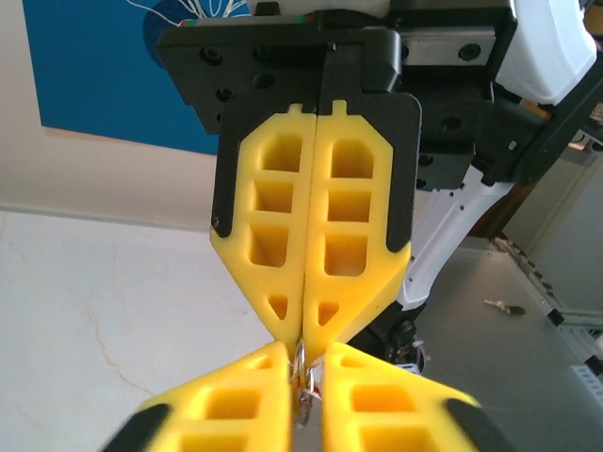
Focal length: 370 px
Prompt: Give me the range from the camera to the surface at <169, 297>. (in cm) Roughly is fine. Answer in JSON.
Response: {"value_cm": 56}

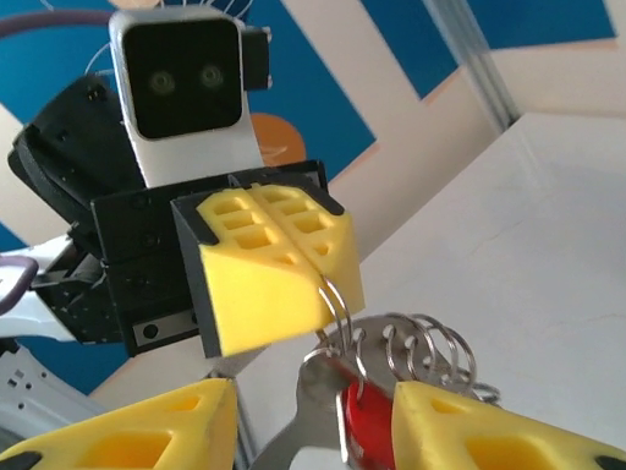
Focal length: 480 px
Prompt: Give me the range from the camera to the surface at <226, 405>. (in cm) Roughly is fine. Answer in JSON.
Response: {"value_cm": 8}

